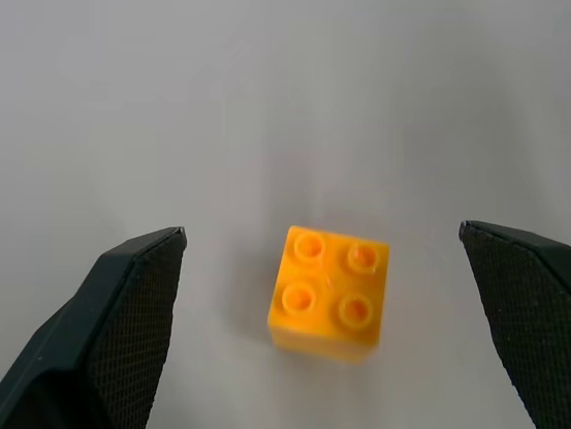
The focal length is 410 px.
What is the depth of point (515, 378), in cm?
7.7
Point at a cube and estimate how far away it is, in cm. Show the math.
Position in the image: (327, 295)
Edges: (275, 284), (384, 305)
Size in the image = sqrt((384 - 275)^2 + (305 - 284)^2) = 111 px
Actual size ≈ 3.3 cm
Distance = focal length * actual size / size in the image = 410 * 3.3 / 111 = 12.2 cm
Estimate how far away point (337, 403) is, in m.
0.138
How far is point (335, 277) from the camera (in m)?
0.126
